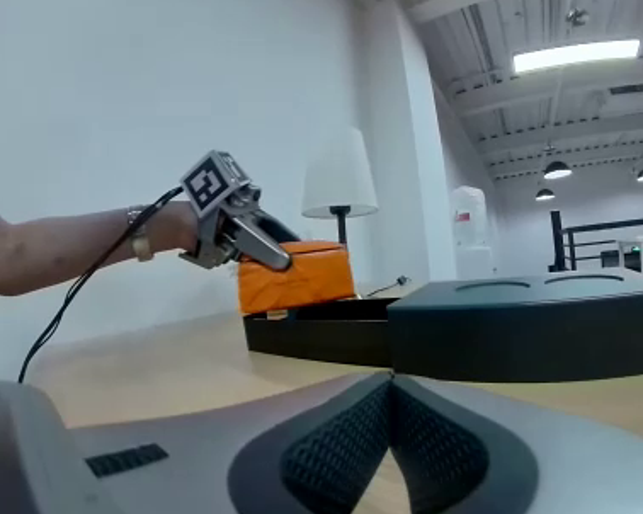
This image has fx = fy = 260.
Q1. I wonder if pixel (587, 80) is further away from the camera than pixel (371, 361).
A1. Yes.

Q2. Between pixel (587, 80) and pixel (371, 361), how far is it in centimeters? Number only.
A2. 346.0

Q3. How far away does pixel (504, 188) sit from the point where this was shot in centimeters? Number only.
A3. 331.0

Q4. What's the distance between pixel (257, 63) and pixel (550, 39) in centimeters? Number only.
A4. 262.9

Q5. How far are pixel (383, 344) and pixel (504, 188) from each other in centimeters? Number only.
A5. 432.7

Q6. i need the depth for pixel (550, 39)
(in centimeters) Number only.
A6. 127.5

